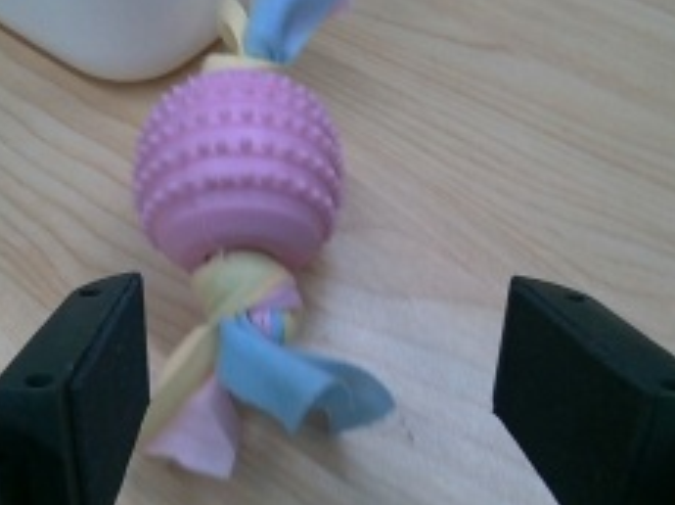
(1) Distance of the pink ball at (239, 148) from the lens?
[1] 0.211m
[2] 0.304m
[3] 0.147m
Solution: 3
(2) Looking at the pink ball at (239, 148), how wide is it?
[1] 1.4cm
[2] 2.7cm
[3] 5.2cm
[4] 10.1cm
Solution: 3
